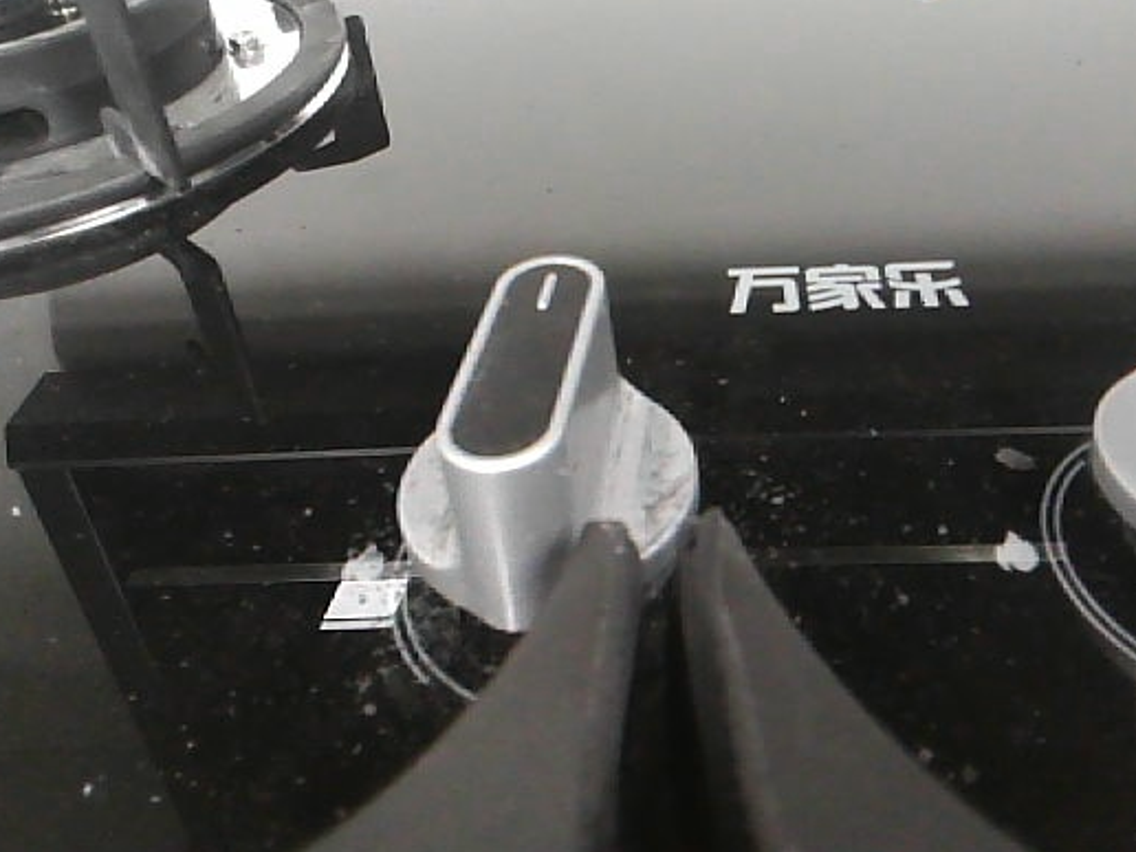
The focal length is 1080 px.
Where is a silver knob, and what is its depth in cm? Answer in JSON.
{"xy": [531, 412], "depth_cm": 13.7}
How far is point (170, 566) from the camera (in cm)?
17.5
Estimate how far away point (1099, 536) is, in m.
0.17
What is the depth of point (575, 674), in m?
0.08
